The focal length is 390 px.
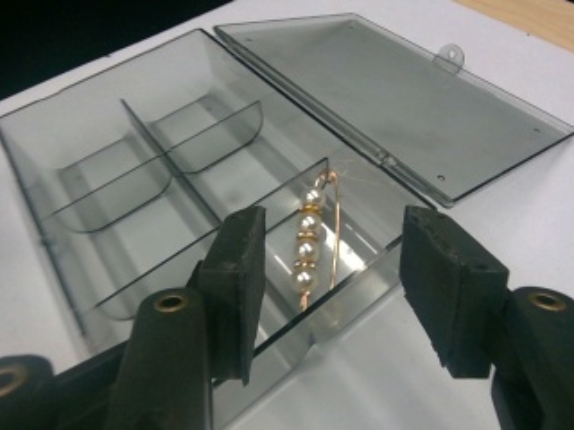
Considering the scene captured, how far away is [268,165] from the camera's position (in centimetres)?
22.0

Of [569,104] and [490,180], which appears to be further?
[569,104]

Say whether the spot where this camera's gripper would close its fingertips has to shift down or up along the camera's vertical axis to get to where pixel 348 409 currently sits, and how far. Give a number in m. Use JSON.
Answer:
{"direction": "down", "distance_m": 0.066}

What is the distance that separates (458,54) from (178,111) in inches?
7.45

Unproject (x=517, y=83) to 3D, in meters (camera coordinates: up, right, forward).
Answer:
(0.084, 0.147, 0.241)

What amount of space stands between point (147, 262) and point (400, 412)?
13.1 cm

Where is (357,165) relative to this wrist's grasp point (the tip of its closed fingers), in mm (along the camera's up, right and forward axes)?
(28, 19, 57)

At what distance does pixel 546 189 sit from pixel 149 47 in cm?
30.0

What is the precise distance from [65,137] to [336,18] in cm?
21.5

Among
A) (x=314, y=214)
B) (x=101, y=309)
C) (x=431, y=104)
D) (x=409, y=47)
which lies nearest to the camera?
(x=101, y=309)

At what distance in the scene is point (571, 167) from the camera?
0.198 metres

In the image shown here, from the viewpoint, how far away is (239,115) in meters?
0.214

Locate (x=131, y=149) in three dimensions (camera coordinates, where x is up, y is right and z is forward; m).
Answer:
(0.040, -0.095, 0.241)

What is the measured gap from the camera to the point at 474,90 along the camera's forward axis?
239 mm

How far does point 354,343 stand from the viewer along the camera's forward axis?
158 millimetres

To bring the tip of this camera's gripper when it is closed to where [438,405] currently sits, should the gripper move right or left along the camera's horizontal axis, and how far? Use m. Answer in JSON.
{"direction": "right", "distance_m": 0.043}

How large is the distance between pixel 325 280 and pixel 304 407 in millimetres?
52

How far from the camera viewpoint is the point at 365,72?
0.851ft

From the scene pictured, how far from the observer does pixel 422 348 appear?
0.154 metres

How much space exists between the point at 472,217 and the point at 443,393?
3.35 inches

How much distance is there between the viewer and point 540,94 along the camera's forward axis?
0.234 m

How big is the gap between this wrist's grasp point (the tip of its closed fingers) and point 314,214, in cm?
6.6

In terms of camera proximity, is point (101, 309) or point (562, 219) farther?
point (562, 219)

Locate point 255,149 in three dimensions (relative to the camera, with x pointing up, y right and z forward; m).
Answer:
(0.038, -0.018, 0.228)

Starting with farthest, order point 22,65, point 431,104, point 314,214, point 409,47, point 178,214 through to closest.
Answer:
point 22,65, point 409,47, point 431,104, point 178,214, point 314,214

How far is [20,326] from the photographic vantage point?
182 mm

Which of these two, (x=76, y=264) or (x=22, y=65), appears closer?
(x=76, y=264)
